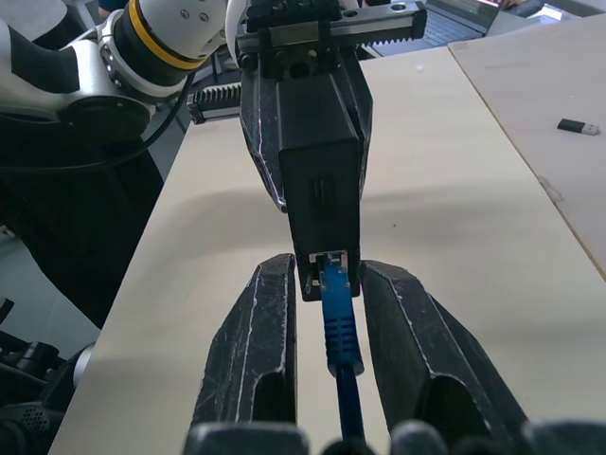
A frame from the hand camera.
Which sits closer to the camera, the surface at (126, 331) or the surface at (490, 140), in this frame?
The surface at (126, 331)
Tell me how far into the scene the surface at (373, 314) sits, measured from the camera. Use centimetres.
9.2 cm
Give me the range from the camera to the surface at (142, 19). Use centimetres.
23.3 cm
depth check: the surface at (407, 370) vs the surface at (343, 294), which is farther
The surface at (343, 294)
the camera and the surface at (135, 17) more than 50 cm apart? True or false?
False
How distant is the surface at (142, 19) from the surface at (407, 370) in centimetres?
25.8 cm
